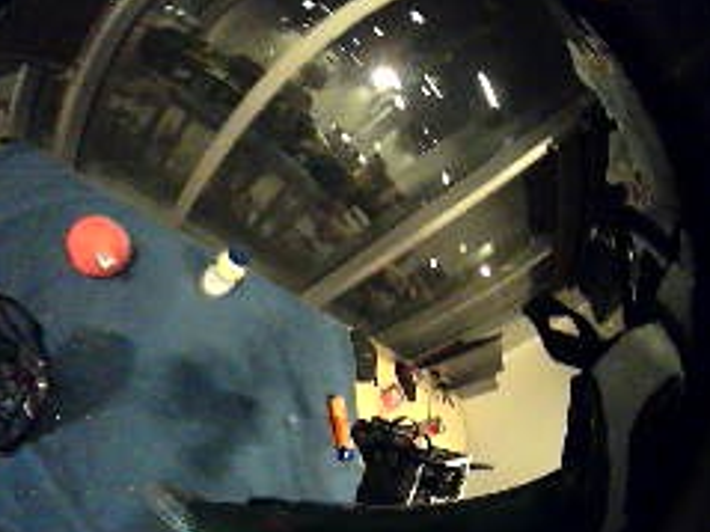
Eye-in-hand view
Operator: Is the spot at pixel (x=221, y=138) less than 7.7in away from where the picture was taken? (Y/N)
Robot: N
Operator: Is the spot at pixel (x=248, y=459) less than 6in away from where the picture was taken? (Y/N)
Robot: N
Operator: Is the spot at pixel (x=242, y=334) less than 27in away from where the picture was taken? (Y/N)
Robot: Y
